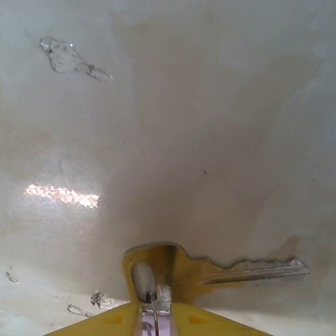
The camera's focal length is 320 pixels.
What move in the gripper's own frame would carry the fingertips to the lilac key at (x=244, y=271)? Reply in plain English.

Head 2.5cm right, 1.3cm up and 0.5cm forward.

